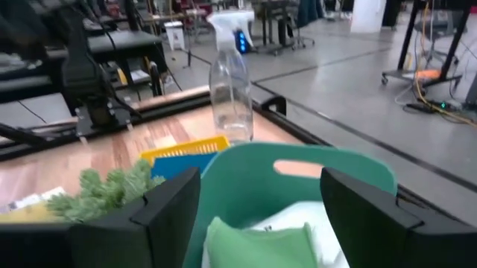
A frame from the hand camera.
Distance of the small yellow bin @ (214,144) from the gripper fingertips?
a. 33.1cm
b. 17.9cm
a. 33.1cm
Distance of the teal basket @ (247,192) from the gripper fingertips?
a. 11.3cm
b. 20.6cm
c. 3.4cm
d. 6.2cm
b. 20.6cm
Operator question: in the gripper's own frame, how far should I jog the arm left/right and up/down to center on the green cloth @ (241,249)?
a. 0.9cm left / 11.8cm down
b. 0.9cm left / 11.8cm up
a. 0.9cm left / 11.8cm down
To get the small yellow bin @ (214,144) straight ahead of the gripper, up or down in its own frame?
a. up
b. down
b. down
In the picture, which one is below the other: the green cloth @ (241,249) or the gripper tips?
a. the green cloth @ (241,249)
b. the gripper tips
a. the green cloth @ (241,249)
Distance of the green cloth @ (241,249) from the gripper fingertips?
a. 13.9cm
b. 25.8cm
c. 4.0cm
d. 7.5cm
a. 13.9cm
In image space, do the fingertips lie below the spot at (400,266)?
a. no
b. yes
a. no
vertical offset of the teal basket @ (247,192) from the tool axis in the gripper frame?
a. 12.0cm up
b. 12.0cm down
b. 12.0cm down
